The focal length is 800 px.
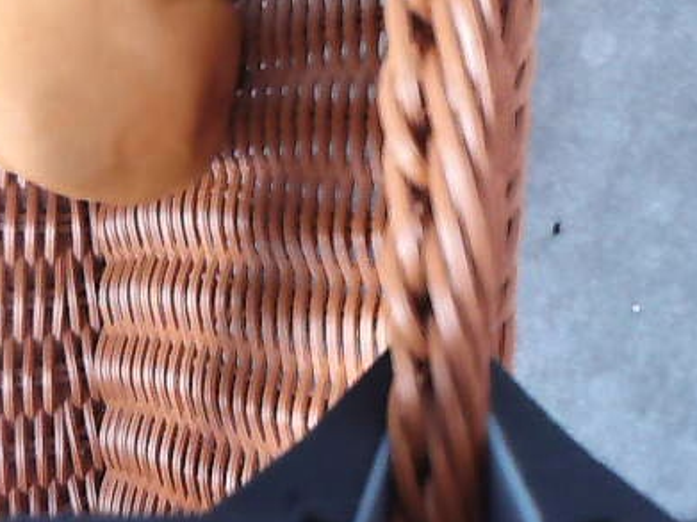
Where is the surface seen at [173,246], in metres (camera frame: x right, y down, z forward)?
(-0.043, -0.004, 0.209)

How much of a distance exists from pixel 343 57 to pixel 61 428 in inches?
5.01

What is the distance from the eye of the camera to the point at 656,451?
0.231m

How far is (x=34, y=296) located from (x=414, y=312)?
16.1 centimetres

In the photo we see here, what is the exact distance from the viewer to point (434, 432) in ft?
0.307

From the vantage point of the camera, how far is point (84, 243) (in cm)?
23.3

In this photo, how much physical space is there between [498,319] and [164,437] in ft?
0.423

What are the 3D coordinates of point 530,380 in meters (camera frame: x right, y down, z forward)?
(0.057, 0.038, 0.252)

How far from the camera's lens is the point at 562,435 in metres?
0.098

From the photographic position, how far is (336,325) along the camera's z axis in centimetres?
17.1

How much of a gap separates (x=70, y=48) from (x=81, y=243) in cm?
8.5

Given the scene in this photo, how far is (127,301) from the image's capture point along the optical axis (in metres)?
0.222

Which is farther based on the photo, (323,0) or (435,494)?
(323,0)

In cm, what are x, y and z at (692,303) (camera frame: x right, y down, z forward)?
(10.1, 1.3, 22.8)

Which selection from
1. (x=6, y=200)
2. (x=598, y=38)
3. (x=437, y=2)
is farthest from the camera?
(x=598, y=38)

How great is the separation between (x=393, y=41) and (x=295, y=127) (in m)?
0.087

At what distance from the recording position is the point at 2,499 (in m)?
0.219

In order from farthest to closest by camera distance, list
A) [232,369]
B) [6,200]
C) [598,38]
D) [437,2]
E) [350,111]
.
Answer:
[598,38], [6,200], [232,369], [350,111], [437,2]

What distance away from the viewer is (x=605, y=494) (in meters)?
0.085

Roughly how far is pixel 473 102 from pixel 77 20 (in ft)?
0.318

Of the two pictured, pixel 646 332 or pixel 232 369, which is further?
pixel 646 332

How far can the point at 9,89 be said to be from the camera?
15.7cm
